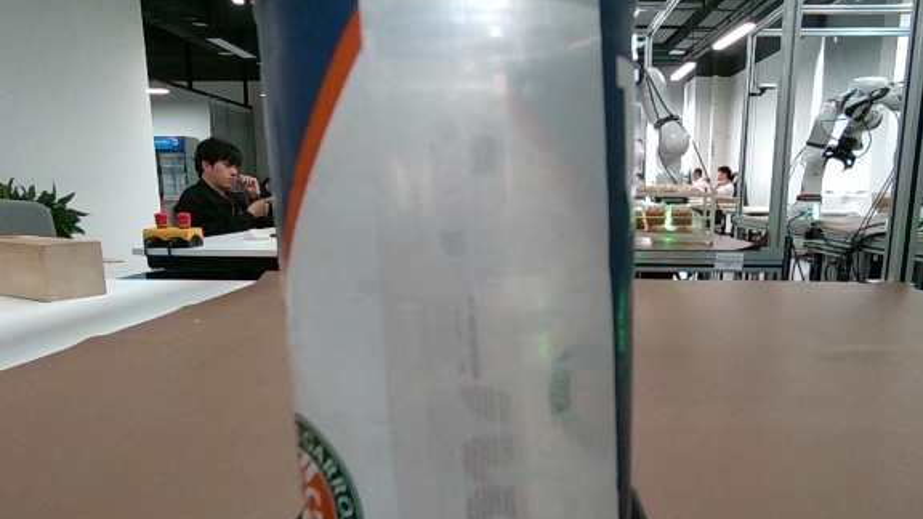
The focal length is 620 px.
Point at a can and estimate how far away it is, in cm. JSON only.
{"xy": [446, 48], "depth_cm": 8.8}
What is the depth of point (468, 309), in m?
0.095
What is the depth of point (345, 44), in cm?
9.0
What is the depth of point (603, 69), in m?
0.097
